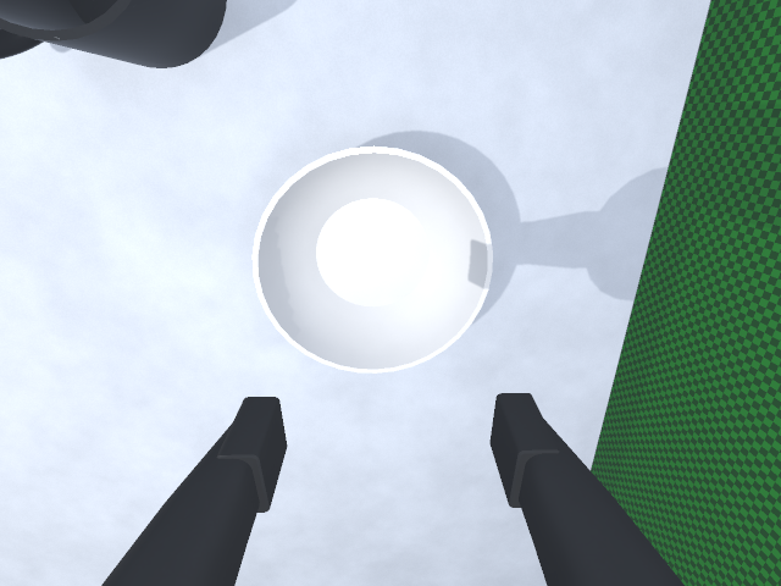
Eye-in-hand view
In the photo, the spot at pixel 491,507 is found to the right of the gripper.
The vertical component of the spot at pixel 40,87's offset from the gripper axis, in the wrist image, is 4 inches up.
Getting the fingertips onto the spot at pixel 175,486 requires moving 7 inches to the left, 8 inches down and 5 inches forward.
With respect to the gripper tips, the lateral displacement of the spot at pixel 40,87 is 7 inches to the left.
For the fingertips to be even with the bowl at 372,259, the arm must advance 6 inches.
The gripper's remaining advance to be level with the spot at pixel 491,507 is 6 inches.
